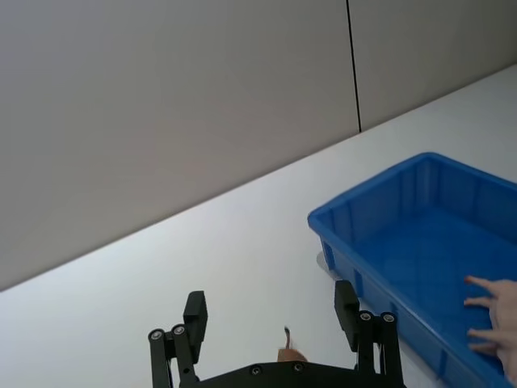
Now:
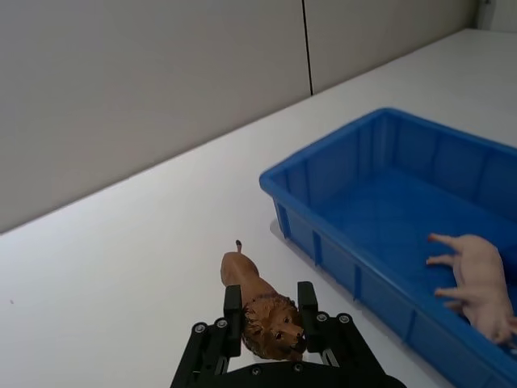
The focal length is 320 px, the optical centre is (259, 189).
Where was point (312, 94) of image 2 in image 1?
[360, 130]
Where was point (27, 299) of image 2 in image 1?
[113, 309]
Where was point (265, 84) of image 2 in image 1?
[315, 123]
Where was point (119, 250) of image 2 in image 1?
[185, 273]
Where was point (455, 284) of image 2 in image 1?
[490, 327]
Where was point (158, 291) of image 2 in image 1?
[218, 311]
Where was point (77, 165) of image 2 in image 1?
[151, 196]
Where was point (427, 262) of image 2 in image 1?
[465, 303]
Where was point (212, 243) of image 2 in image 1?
[264, 271]
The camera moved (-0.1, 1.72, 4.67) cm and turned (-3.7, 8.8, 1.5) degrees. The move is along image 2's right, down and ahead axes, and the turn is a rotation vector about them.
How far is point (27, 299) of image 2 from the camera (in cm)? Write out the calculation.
Same point in image 1: (113, 309)
Lens distortion: small
With the camera's turn undone = (113, 309) rotated by (3.7, -8.8, -1.5) degrees = (56, 300)
Shift in x = 56 − 27 = 29 px
Pixels from centre = 56 − 259 = -203 px
Depth = (focal length × move right − pixels from centre × move ahead) / shift = (320 × (-0.1) − (-203) × 4.67) / 29 = (-32 − (-948.01)) / 29 = 916.01 / 29 = 31.6 cm
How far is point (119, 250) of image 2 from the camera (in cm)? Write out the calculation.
Same point in image 1: (185, 273)
Lens distortion: small
With the camera's turn undone = (185, 273) rotated by (3.7, -8.8, -1.5) degrees = (135, 257)
Shift in x = 135 − 119 = 16 px
Pixels from centre = 135 − 259 = -124 px
Depth = (focal length × move right − pixels from centre × move ahead) / shift = (320 × (-0.1) − (-124) × 4.67) / 16 = (-32 − (-579.08)) / 16 = 547.08 / 16 = 34.2 cm
